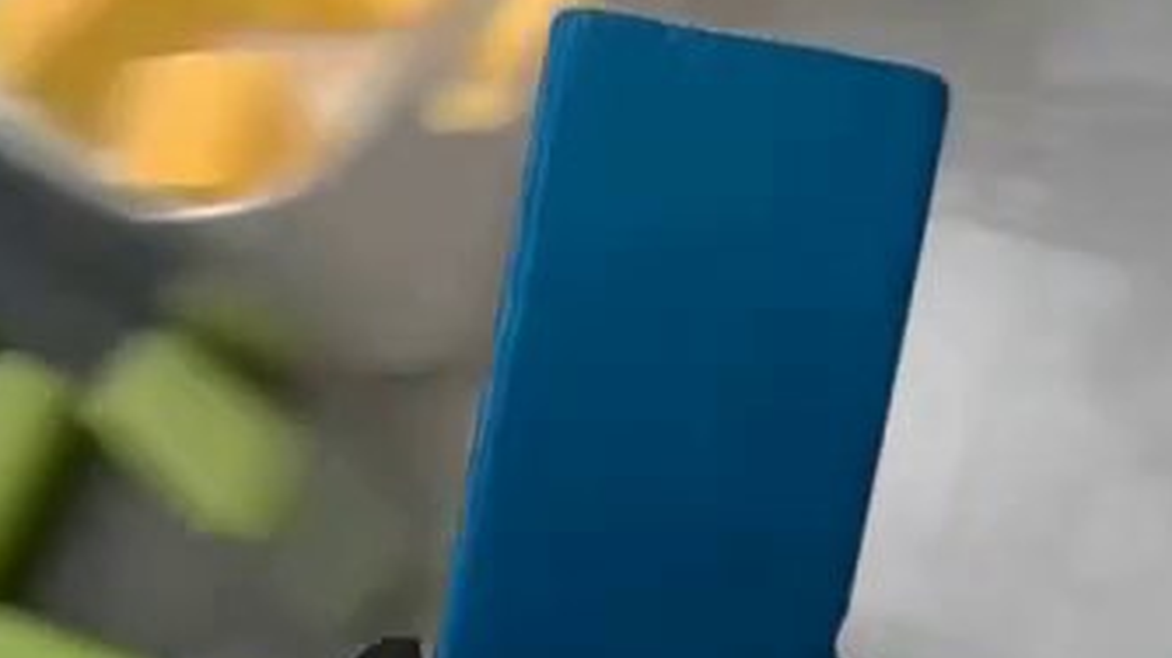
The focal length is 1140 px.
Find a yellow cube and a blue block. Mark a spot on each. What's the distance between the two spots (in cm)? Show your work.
Yellow cube: pixel (215, 134), depth ≈ 25.7 cm
Blue block: pixel (729, 176), depth ≈ 7.9 cm
Gap in the image plane ≈ 9.5 cm
Depth gap = 25.7 - 7.9 = 17.8 cm
Total distance = sqrt(gap in the image plane^2 + depth gap^2) = sqrt(9.5^2 + 17.8^2) = 20.2 cm
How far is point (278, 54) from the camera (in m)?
0.270
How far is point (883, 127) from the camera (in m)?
0.078
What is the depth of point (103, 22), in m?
0.276
